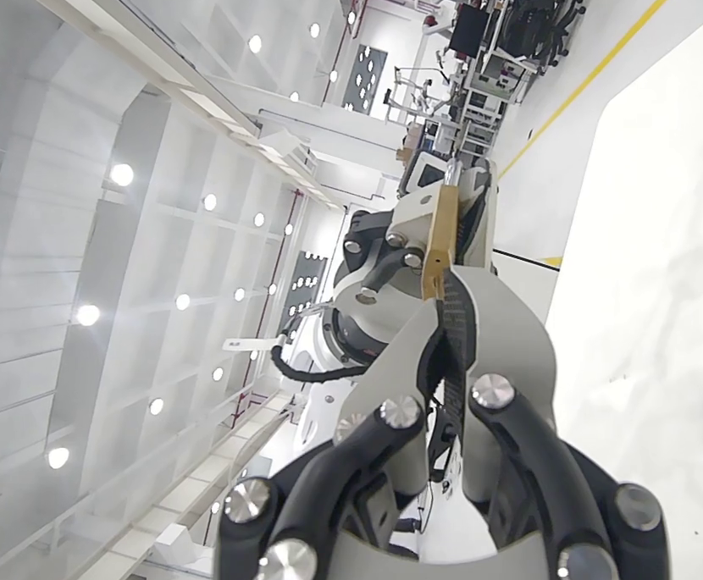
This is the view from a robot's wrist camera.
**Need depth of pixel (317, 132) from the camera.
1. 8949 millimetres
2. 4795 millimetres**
2. 4795 millimetres

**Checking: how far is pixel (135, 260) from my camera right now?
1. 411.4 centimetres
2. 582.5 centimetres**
1. 411.4 centimetres

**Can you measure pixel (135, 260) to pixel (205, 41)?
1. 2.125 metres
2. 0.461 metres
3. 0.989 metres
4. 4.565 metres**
1. 2.125 metres

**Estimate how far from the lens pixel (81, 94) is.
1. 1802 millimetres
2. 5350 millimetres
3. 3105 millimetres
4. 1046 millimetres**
3. 3105 millimetres

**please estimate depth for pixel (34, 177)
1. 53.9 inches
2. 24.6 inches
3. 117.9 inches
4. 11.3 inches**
3. 117.9 inches

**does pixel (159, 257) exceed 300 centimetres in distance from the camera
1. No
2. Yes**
2. Yes

